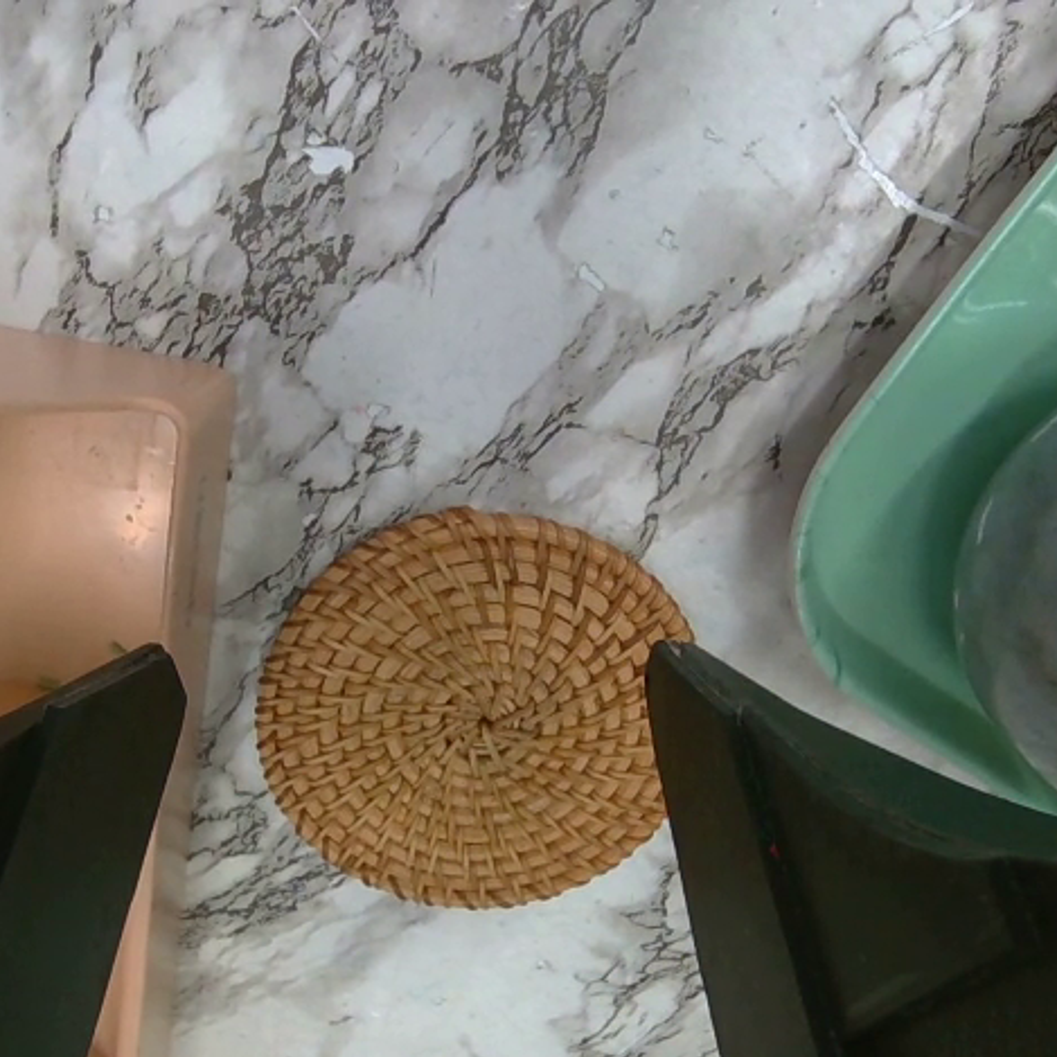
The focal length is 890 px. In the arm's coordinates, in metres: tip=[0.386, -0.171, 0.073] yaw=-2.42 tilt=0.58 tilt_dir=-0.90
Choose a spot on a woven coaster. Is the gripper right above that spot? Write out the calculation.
Woven coaster: at (454, 733)
Where the gripper would land: (413, 571)
Gap right in the image: about 0.009 m
Gap up in the image: about -0.041 m
Image right, in the arm's axes = (cos(yaw), sin(yaw)) = (cos(-2.42), sin(-2.42)) = (-0.751, -0.661)
Image up, in the arm's axes = (-sin(yaw), cos(yaw)) = (0.661, -0.751)
Move = gap right * image right + gap up * image up = 0.009 * (-0.751, -0.661) + (-0.041) * (0.661, -0.751) = (-0.034, 0.025) m
Goal = tip + move = (0.386, -0.171) + (-0.034, 0.025) = (0.352, -0.146) m
Length of the move = sqrt((-0.034)^2 + 0.025^2) = 0.042 m
Lined up (within 0.02 m)? 0.042 >= 0.02, so no
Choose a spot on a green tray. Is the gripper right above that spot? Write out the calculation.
Green tray: at (1055, 305)
Where the gripper would land: (413, 571)
Gap right in the image: about 0.136 m
Gap up in the image: about 0.056 m
Image right, in the arm's axes = (cos(yaw), sin(yaw)) = (cos(-2.42), sin(-2.42)) = (-0.751, -0.661)
Image up, in the arm's axes = (-sin(yaw), cos(yaw)) = (0.661, -0.751)
Move = gap right * image right + gap up * image up = 0.136 * (-0.751, -0.661) + 0.056 * (0.661, -0.751) = (-0.065, -0.132) m
Goal = tip + move = (0.386, -0.171) + (-0.065, -0.132) = (0.321, -0.303) m
Length of the move = sqrt((-0.065)^2 + (-0.132)^2) = 0.147 m
Lined up (within 0.02 m)? 0.147 >= 0.02, so no
